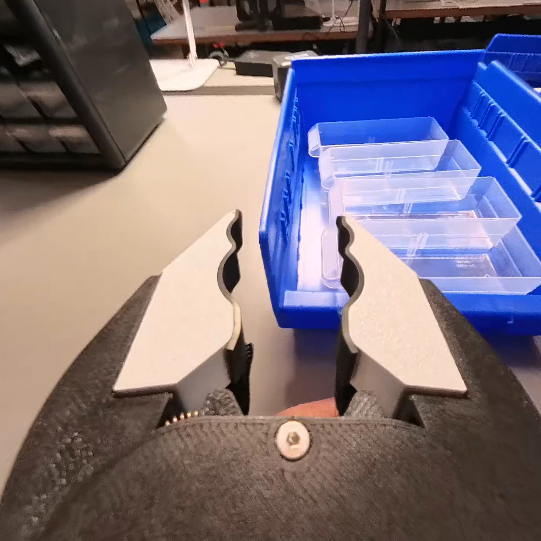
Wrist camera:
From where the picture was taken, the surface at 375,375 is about 68 millimeters away.
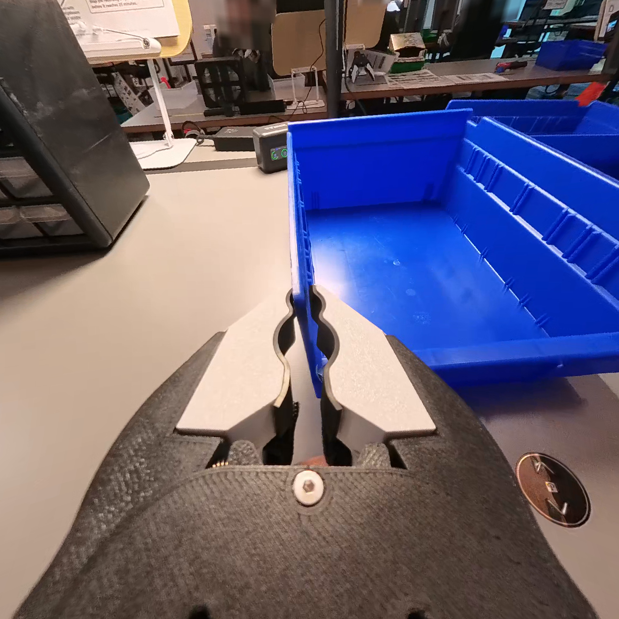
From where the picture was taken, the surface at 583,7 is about 4011 millimeters away.
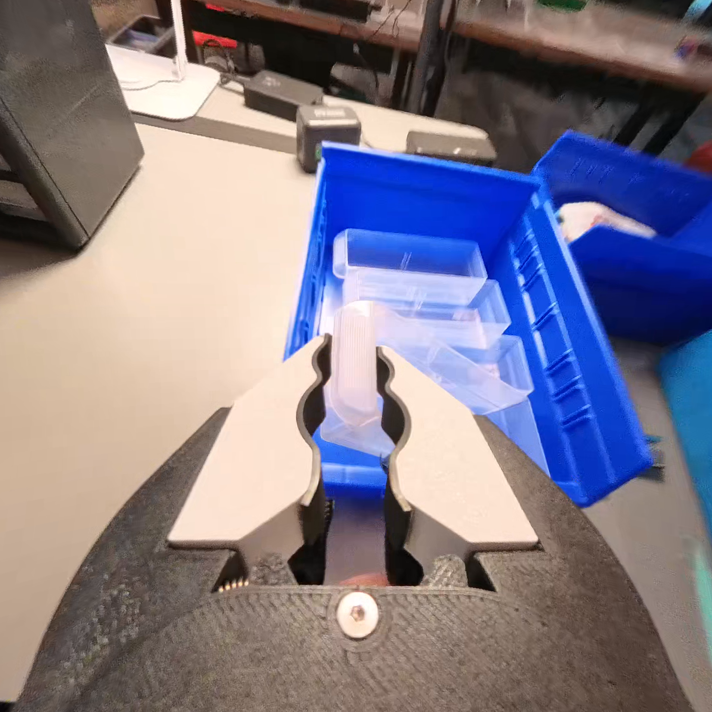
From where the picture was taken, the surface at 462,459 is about 80 millimeters away.
